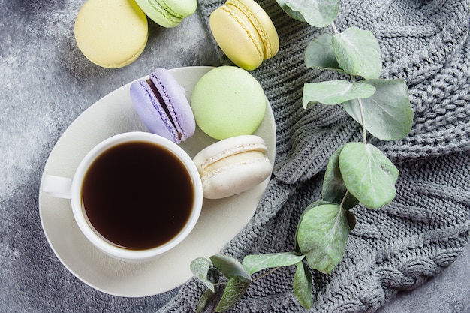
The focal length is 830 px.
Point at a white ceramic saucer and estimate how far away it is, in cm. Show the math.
Pixel: (176, 258)
Opposite edges: (50, 242), (273, 141)
Size in the image = √((273 - 50)² + (242 - 141)²) = 245 px
Physical size ≈ 15.9 cm
Distance = focal length × physical size / size in the image = 830 × 15.9 / 245 = 53.9 cm
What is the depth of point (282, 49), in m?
0.558
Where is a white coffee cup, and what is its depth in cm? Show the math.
Pixel: (80, 212)
Opposite edges: (43, 190), (202, 199)
Size in the image = √((202 - 43)² + (199 - 190)²) = 159 px
Physical size ≈ 9.7 cm
Distance = focal length × physical size / size in the image = 830 × 9.7 / 159 = 50.6 cm
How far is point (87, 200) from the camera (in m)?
0.523
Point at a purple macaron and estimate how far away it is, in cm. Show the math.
Pixel: (164, 106)
Opposite edges: (145, 79), (185, 139)
Size in the image = √((185 - 145)² + (139 - 79)²) = 72 px
Physical size ≈ 4.5 cm
Distance = focal length × physical size / size in the image = 830 × 4.5 / 72 = 51.9 cm
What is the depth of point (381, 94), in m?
0.499
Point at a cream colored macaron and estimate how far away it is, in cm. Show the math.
Pixel: (233, 166)
Opposite edges: (201, 179), (266, 150)
Size in the image = √((266 - 201)² + (179 - 150)²) = 71 px
Physical size ≈ 4.5 cm
Distance = focal length × physical size / size in the image = 830 × 4.5 / 71 = 52.6 cm
